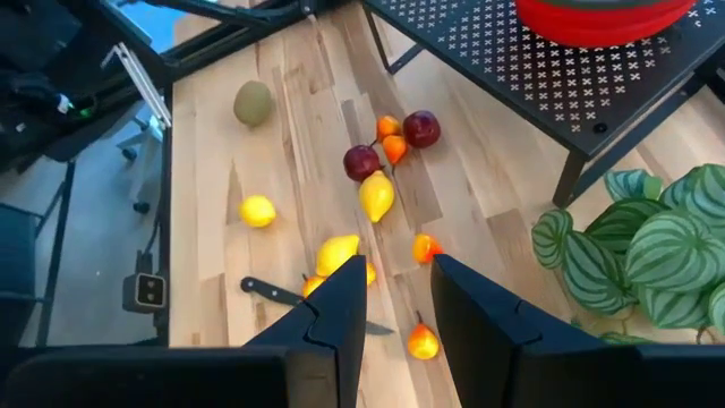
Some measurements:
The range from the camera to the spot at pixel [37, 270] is 182 cm.
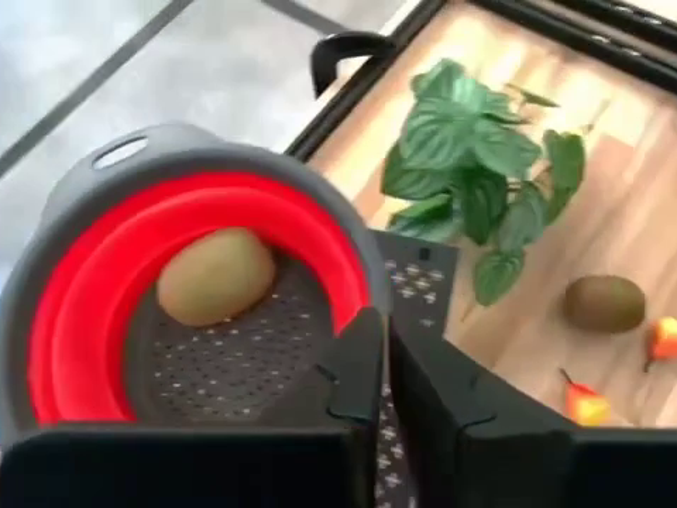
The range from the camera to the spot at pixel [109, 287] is 28 cm.
